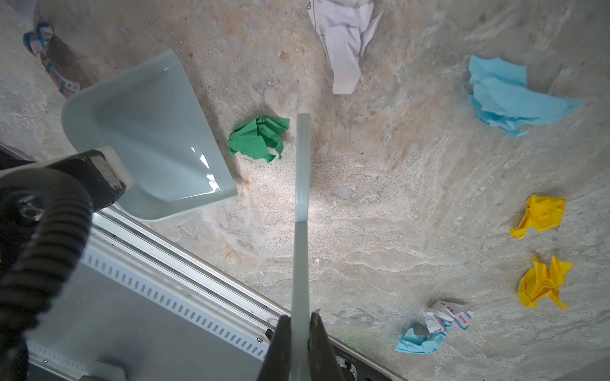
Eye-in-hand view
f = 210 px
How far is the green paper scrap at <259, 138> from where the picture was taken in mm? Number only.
199
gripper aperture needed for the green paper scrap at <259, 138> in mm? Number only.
49
